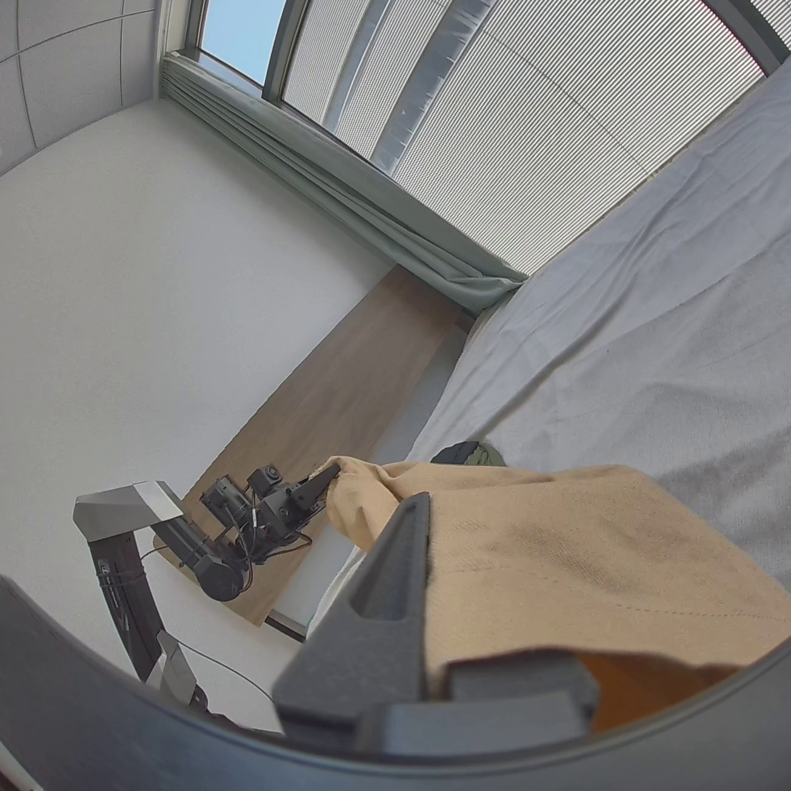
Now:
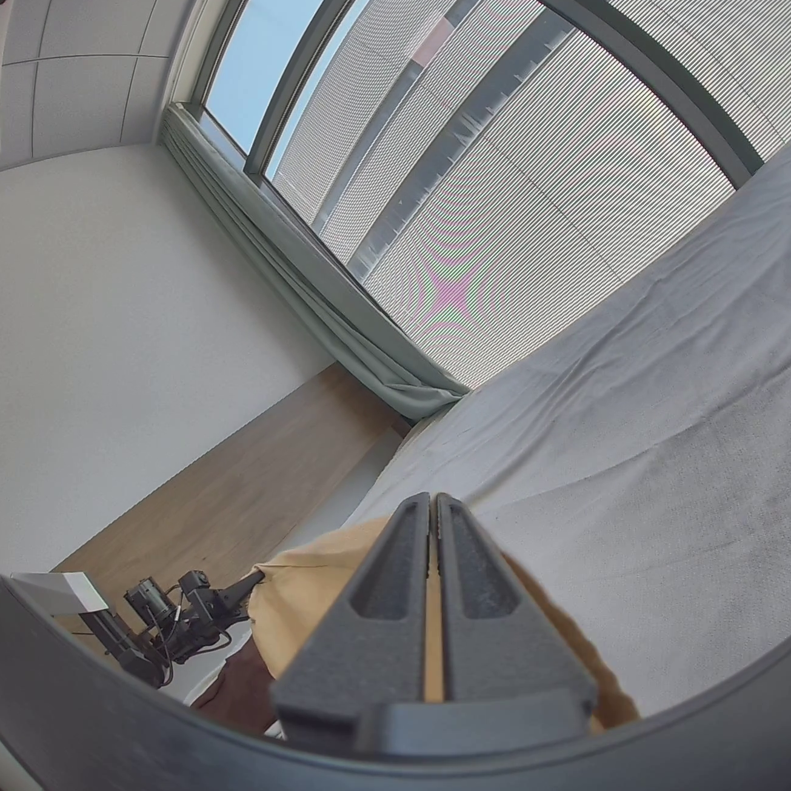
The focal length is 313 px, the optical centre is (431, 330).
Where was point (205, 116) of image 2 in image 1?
[204, 57]
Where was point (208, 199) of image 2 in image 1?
[231, 135]
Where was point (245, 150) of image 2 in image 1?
[257, 79]
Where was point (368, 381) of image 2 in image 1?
[430, 279]
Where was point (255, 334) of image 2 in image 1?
[312, 253]
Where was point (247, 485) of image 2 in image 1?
[340, 390]
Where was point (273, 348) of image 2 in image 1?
[332, 264]
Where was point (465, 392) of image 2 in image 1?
[525, 278]
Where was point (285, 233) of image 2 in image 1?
[324, 150]
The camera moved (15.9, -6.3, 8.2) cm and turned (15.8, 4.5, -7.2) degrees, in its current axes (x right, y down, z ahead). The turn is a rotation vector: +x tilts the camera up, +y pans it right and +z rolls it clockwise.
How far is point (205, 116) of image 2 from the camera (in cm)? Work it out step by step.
In image 1: (204, 57)
Lens distortion: too large to triangulate
Estimated depth ≈ 153.9 cm
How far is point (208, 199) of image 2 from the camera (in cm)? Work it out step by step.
In image 1: (231, 135)
Lens distortion: too large to triangulate
Estimated depth ≈ 143.3 cm
